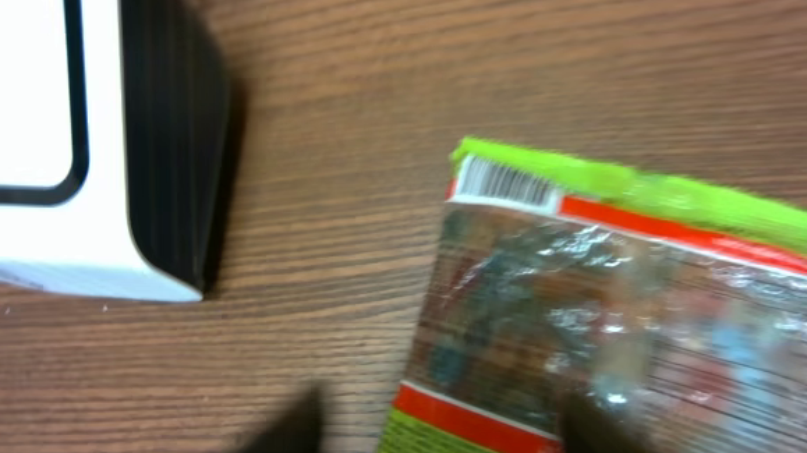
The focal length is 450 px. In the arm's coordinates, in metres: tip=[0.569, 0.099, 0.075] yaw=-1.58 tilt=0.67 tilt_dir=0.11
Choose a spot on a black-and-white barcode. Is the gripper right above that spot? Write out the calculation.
Black-and-white barcode: pixel (489, 179)
Going straight down, the gripper lands at: (461, 378)
Error right in the image ~ 0.012 m
Error up in the image ~ 0.080 m
Image right, in the arm's axes = (cos(yaw), sin(yaw)) = (cos(-1.58), sin(-1.58)) = (-0.009, -1.000)
Image up, in the arm's axes = (-sin(yaw), cos(yaw)) = (1.000, -0.009)
Move = error right * image right + error up * image up = 0.012 * (-0.009, -1.000) + 0.080 * (1.000, -0.009) = (0.080, -0.013) m
Goal = tip + move = (0.569, 0.099) + (0.080, -0.013) = (0.649, 0.086) m
Distance to move = sqrt(0.080**2 + (-0.013)**2) = 0.081 m
Lined up (within 0.02 m)? 0.081 >= 0.02, so no
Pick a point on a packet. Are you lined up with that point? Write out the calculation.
Packet: pixel (650, 290)
Going straight down, the gripper lands at: (461, 378)
Error right in the image ~ 0.072 m
Error up in the image ~ 0.033 m
Image right, in the arm's axes = (cos(yaw), sin(yaw)) = (cos(-1.58), sin(-1.58)) = (-0.009, -1.000)
Image up, in the arm's axes = (-sin(yaw), cos(yaw)) = (1.000, -0.009)
Move = error right * image right + error up * image up = 0.072 * (-0.009, -1.000) + 0.033 * (1.000, -0.009) = (0.032, -0.072) m
Goal = tip + move = (0.569, 0.099) + (0.032, -0.072) = (0.601, 0.027) m
Distance to move = sqrt(0.032**2 + (-0.072)**2) = 0.079 m
Lined up (within 0.02 m)? 0.079 >= 0.02, so no
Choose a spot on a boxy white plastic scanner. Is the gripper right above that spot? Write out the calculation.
Boxy white plastic scanner: pixel (114, 85)
Going straight down, the gripper lands at: (461, 378)
Error right in the image ~ -0.100 m
Error up in the image ~ 0.086 m
Image right, in the arm's axes = (cos(yaw), sin(yaw)) = (cos(-1.58), sin(-1.58)) = (-0.009, -1.000)
Image up, in the arm's axes = (-sin(yaw), cos(yaw)) = (1.000, -0.009)
Move = error right * image right + error up * image up = -0.100 * (-0.009, -1.000) + 0.086 * (1.000, -0.009) = (0.087, 0.099) m
Goal = tip + move = (0.569, 0.099) + (0.087, 0.099) = (0.656, 0.198) m
Distance to move = sqrt(0.087**2 + 0.099**2) = 0.132 m
Lined up (within 0.02 m)? 0.132 >= 0.02, so no
